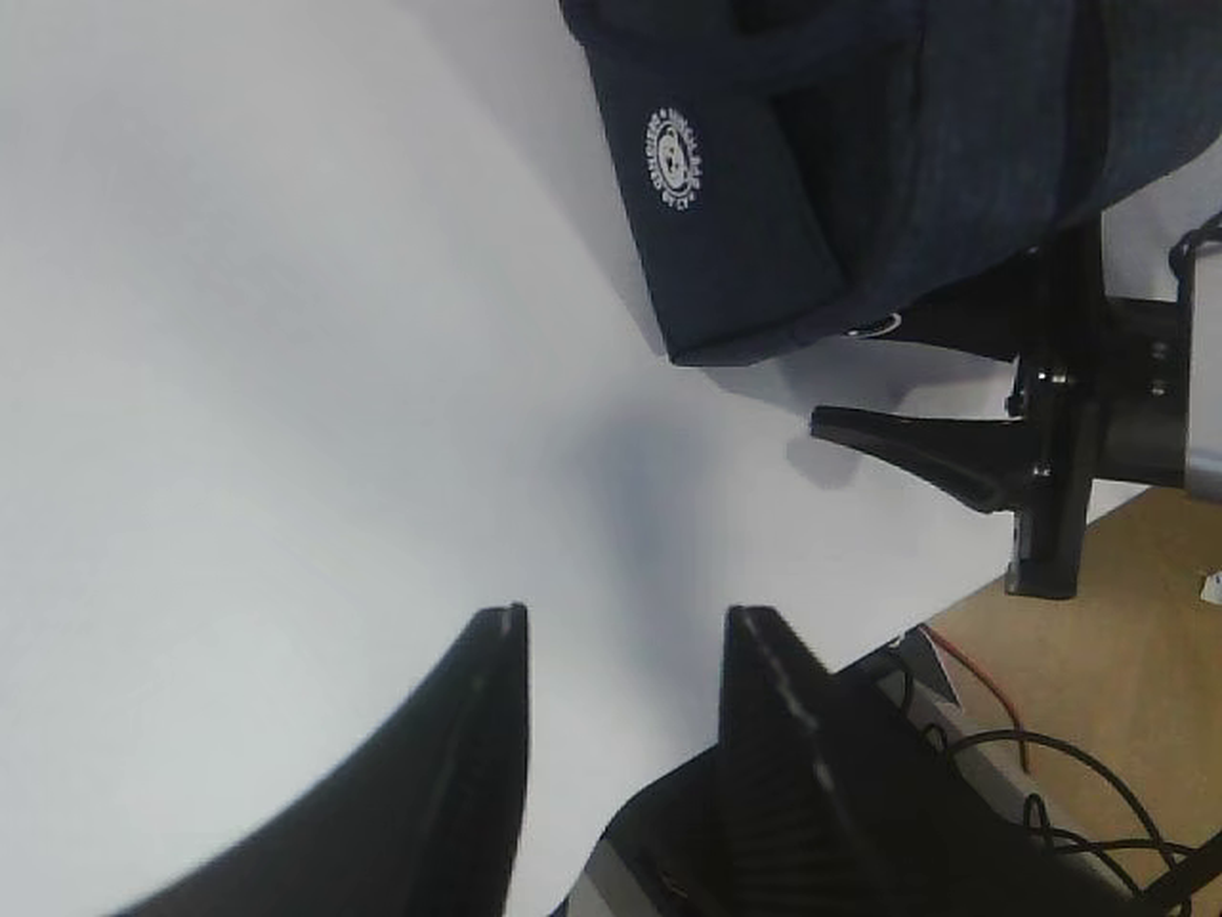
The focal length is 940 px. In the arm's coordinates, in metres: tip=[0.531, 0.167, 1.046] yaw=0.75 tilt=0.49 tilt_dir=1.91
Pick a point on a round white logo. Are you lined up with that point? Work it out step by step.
Round white logo: pixel (673, 157)
Where the gripper would land: (485, 569)
Gap right in the image ~ 0.056 m
Gap up in the image ~ 0.146 m
Image right, in the arm's axes = (cos(yaw), sin(yaw)) = (cos(0.75), sin(0.75)) = (0.732, 0.682)
Image up, in the arm's axes = (-sin(yaw), cos(yaw)) = (-0.682, 0.732)
Move = gap right * image right + gap up * image up = 0.056 * (0.732, 0.682) + 0.146 * (-0.682, 0.732) = (-0.059, 0.145) m
Goal = tip + move = (0.531, 0.167) + (-0.059, 0.145) = (0.472, 0.312) m
Distance to move = sqrt((-0.059)**2 + 0.145**2) = 0.157 m
Lined up (within 0.02 m)? 0.157 >= 0.02, so no
